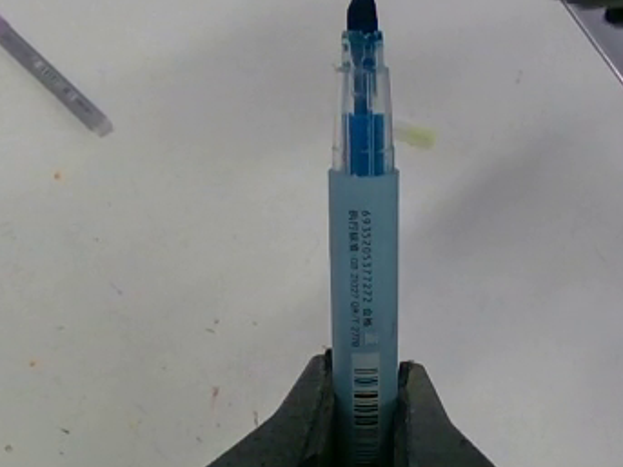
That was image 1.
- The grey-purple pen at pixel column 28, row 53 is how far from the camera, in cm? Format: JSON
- {"answer_cm": 44.9}
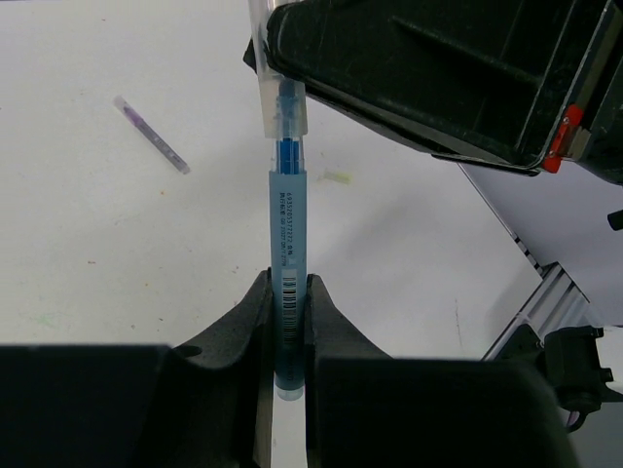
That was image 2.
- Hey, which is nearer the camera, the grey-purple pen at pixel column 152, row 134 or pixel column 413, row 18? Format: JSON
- {"answer": "pixel column 413, row 18"}
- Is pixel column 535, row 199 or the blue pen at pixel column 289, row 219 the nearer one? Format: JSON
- {"answer": "blue pen at pixel column 289, row 219"}
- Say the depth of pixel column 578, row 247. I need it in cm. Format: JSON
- {"answer_cm": 66.7}
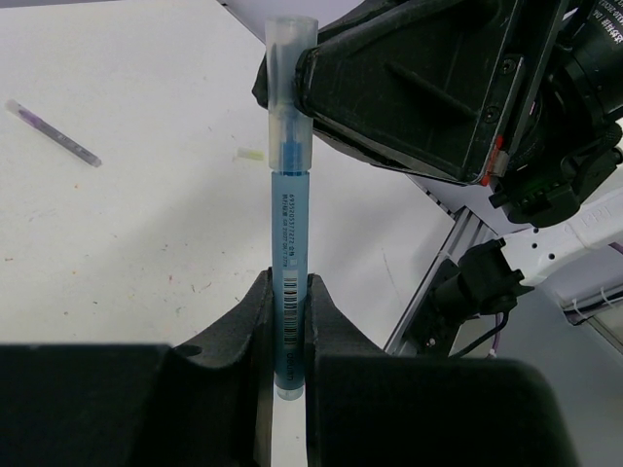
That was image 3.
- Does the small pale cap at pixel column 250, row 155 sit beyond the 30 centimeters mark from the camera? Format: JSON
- {"answer": true}
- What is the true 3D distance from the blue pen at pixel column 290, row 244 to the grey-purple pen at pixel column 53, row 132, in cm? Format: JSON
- {"answer_cm": 46.4}
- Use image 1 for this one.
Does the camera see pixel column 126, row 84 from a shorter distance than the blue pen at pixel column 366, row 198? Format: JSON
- {"answer": false}
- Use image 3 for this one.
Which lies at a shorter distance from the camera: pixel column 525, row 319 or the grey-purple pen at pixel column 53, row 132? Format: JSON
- {"answer": "grey-purple pen at pixel column 53, row 132"}
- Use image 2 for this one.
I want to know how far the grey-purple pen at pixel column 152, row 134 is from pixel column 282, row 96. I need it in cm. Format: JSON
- {"answer_cm": 40.7}
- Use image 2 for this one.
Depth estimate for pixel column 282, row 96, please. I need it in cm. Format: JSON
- {"answer_cm": 10.1}
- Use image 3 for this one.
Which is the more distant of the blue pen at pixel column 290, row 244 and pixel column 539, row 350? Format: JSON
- {"answer": "pixel column 539, row 350"}
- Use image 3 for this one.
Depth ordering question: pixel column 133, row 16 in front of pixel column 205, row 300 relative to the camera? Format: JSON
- {"answer": false}
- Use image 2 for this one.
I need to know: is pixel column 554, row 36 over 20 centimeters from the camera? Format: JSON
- {"answer": false}
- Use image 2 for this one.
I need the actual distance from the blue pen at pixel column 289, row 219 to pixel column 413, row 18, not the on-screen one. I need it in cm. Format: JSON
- {"answer_cm": 6.5}
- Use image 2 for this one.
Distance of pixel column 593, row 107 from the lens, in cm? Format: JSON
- {"answer_cm": 11.3}
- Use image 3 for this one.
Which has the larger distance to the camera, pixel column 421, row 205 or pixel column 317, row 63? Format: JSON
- {"answer": "pixel column 421, row 205"}
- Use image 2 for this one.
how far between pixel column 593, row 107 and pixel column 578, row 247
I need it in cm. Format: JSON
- {"answer_cm": 68.0}
